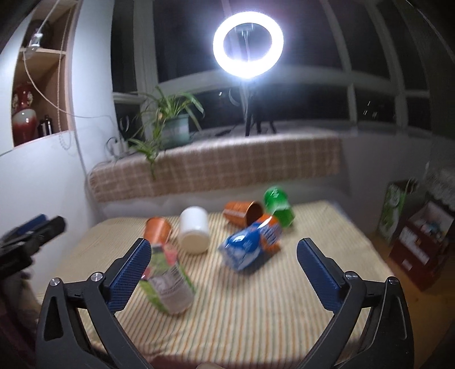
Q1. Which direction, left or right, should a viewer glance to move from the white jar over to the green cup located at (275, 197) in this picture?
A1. right

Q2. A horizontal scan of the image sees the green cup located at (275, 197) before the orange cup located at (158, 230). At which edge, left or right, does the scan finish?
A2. left

